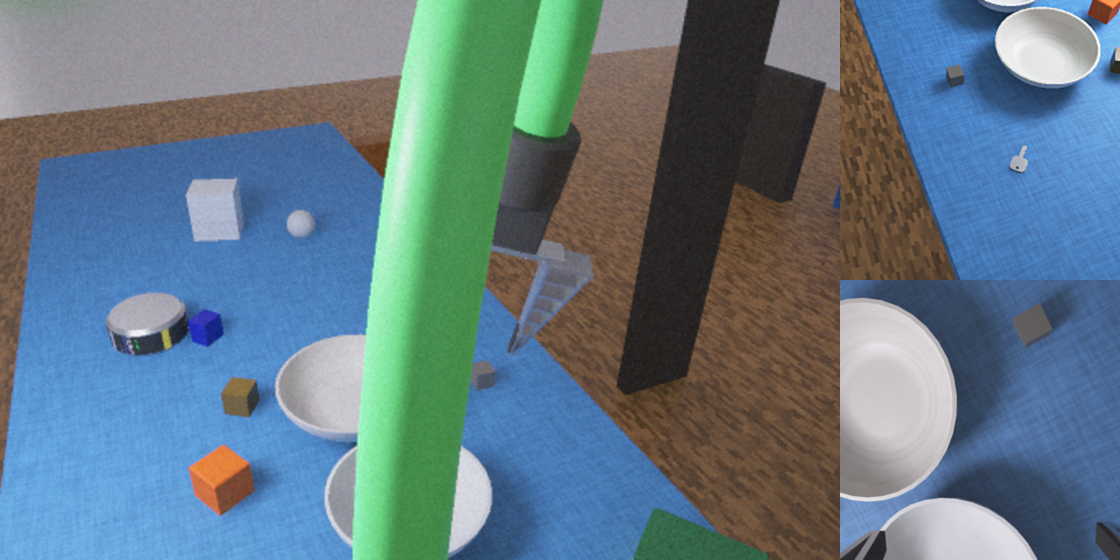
Distance, please: fingertips to the bowl at column 865, row 400.
0.180 m
side-to-side offset of the block at column 1032, row 325 from fingertips
right by 0.040 m
Tell me whether the block at column 1032, row 325 is above or below the gripper axis in the wrist view, and how far.
up by 0.091 m
If the end effector travels 0.05 m straight along where it's pointed, does it stop short of the block at column 1032, row 325? (Y/N)
Y
